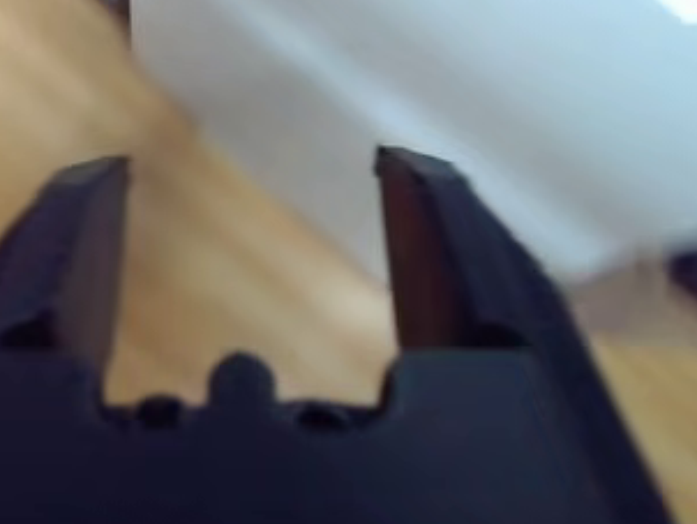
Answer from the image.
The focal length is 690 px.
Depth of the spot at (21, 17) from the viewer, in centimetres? 30
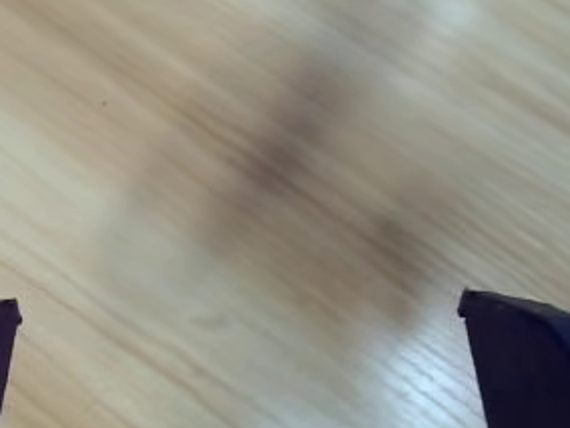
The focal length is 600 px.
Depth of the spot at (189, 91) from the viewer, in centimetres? 23
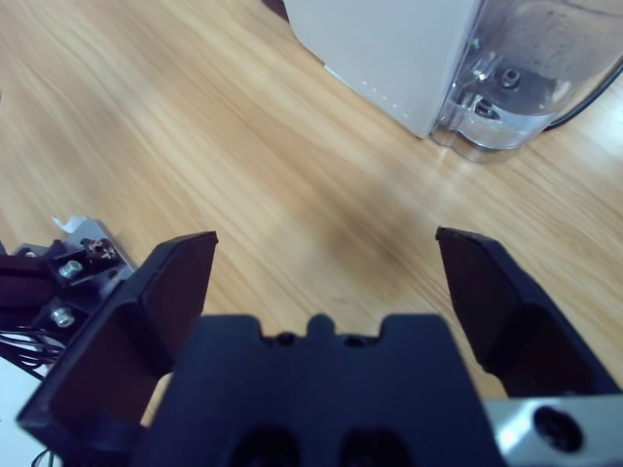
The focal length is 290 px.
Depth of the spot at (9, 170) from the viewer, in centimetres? 33
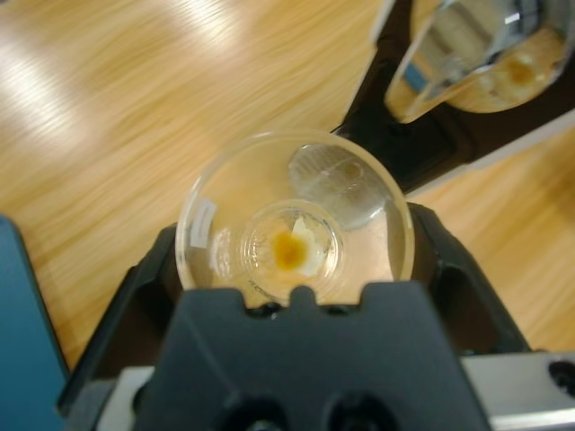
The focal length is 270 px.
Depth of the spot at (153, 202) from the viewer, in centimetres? 24
